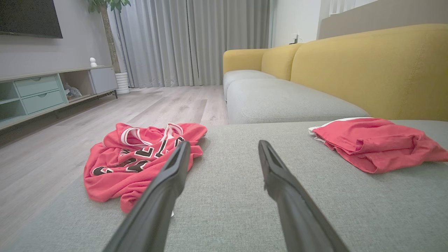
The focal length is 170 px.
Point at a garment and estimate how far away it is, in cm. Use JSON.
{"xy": [128, 158], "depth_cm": 28.2}
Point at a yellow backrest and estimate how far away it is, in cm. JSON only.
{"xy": [380, 68], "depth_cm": 69.5}
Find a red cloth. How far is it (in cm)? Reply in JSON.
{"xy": [383, 146], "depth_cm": 26.1}
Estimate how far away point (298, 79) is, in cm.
148.1
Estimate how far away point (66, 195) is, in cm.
27.4
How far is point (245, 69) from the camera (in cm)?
278.5
